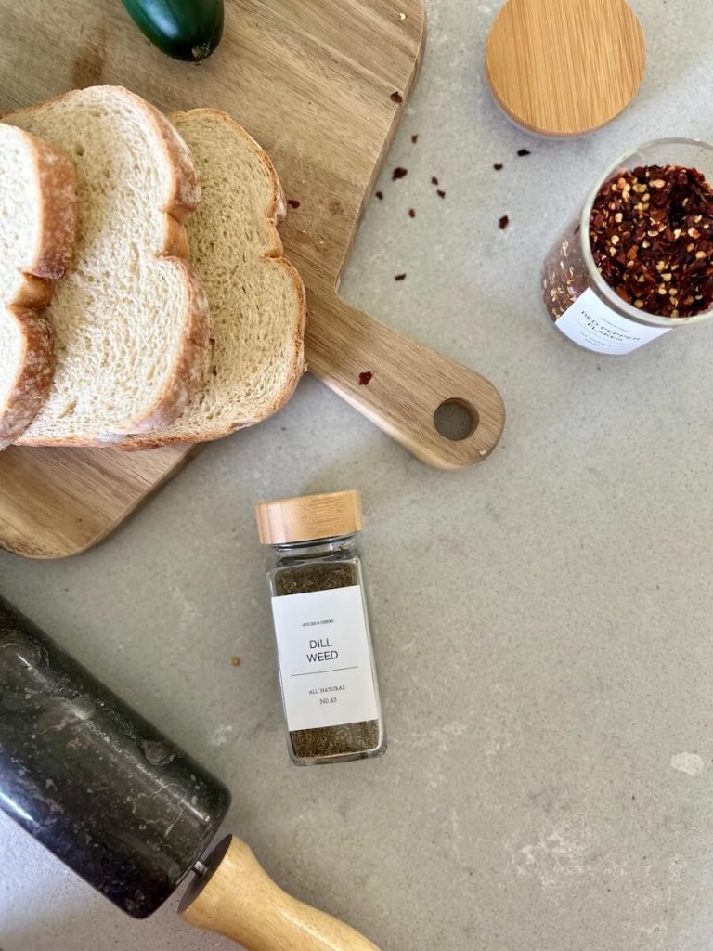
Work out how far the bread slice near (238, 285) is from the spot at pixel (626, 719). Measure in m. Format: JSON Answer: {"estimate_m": 0.24}
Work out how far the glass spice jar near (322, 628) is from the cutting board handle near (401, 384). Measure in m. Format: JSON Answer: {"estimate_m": 0.10}
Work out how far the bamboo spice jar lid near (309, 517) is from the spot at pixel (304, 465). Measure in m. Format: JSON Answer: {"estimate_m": 0.05}
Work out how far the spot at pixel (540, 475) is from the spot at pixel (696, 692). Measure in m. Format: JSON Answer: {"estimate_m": 0.11}
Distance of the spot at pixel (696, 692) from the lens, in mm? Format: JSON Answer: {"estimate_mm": 394}
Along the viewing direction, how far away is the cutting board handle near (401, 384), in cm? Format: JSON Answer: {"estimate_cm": 38}
